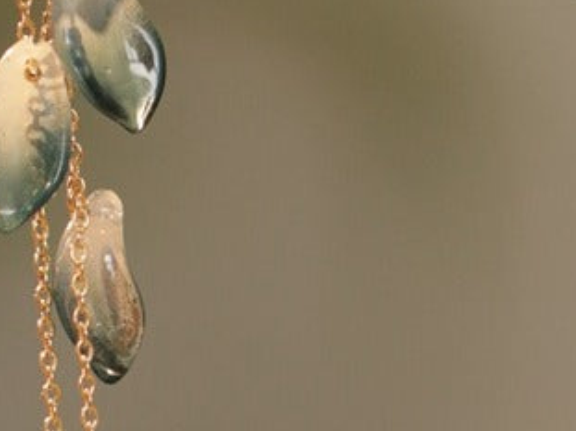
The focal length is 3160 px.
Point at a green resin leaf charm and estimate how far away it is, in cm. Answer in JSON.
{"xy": [19, 134], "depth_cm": 28.7}
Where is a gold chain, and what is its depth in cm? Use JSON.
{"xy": [73, 193], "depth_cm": 30.4}
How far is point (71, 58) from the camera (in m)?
0.284
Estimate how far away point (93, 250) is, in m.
0.301
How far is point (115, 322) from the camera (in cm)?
29.9
